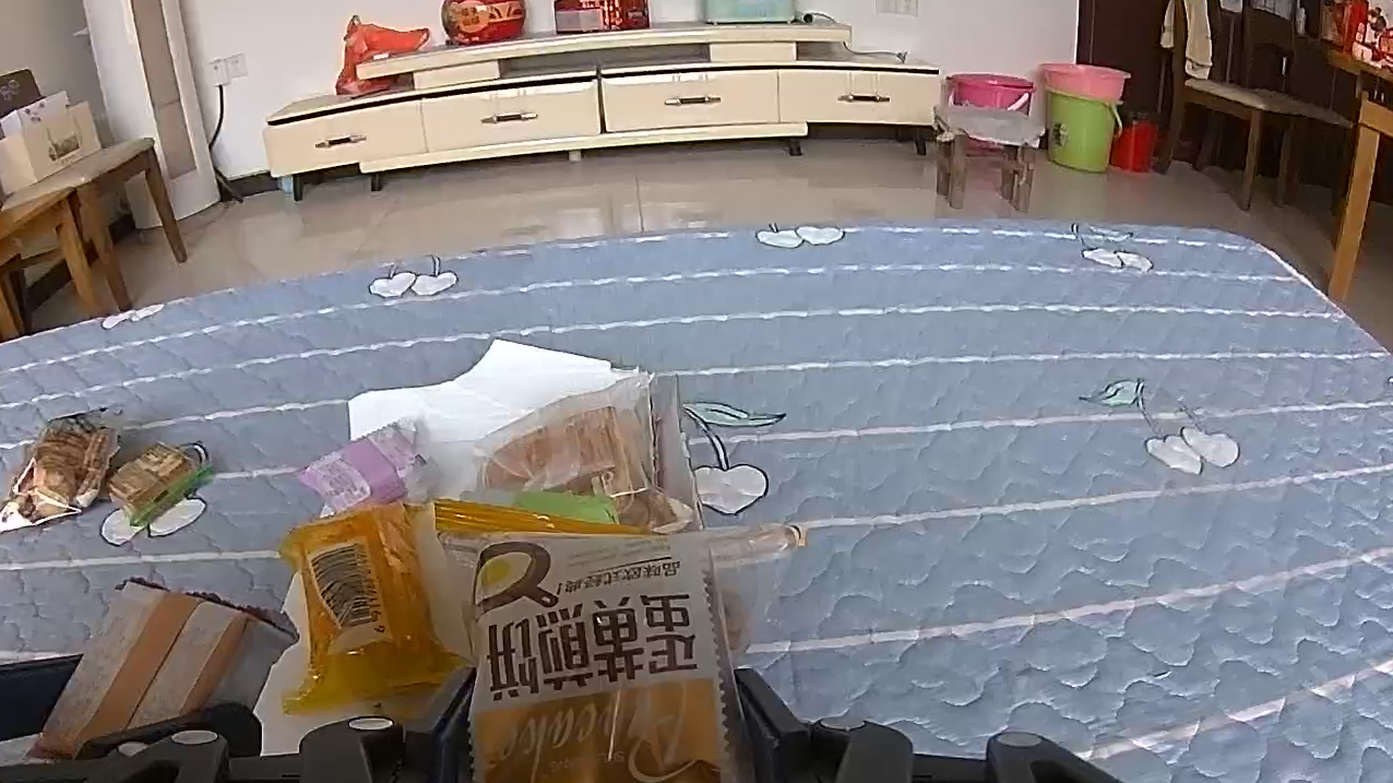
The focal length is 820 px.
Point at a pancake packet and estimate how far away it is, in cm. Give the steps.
Position in the image: (598, 668)
Edges: (477, 678), (723, 678)
Apparent span = 723 - 477 = 246 px
Physical span ~ 3.6 cm
Distance = focal length * physical span / apparent span = 820 * 3.6 / 246 = 12.0 cm
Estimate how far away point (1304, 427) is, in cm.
36.6
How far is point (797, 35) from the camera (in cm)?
234.1
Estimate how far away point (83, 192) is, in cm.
173.1
